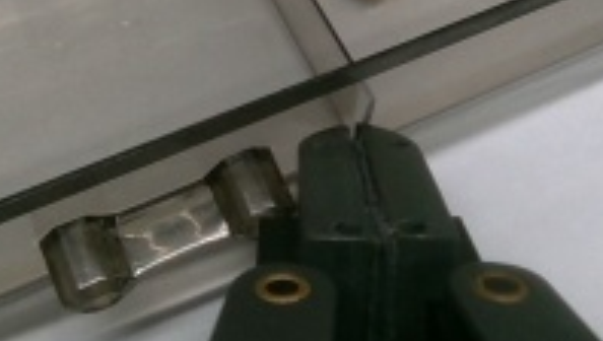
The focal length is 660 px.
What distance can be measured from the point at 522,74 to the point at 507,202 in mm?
26

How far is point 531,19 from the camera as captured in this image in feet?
0.311

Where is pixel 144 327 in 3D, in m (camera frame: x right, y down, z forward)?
(-0.022, 0.022, 0.095)

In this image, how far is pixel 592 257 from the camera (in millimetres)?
113

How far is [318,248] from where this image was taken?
7.3cm

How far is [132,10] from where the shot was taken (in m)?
0.130

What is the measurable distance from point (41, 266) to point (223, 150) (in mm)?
31

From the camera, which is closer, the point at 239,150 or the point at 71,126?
the point at 239,150

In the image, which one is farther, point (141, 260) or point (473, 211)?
point (473, 211)

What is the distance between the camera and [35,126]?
118 mm

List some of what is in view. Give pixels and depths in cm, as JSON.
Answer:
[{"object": "handle", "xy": [162, 229], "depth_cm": 8.7}]

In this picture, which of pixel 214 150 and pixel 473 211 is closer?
pixel 214 150

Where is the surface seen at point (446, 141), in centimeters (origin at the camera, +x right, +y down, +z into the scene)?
(2.6, -0.5, 12.0)

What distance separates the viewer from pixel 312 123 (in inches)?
3.60

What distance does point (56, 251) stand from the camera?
82mm

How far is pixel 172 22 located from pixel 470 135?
2.41 inches

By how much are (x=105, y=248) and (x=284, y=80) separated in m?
0.054

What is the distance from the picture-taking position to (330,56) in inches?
4.03
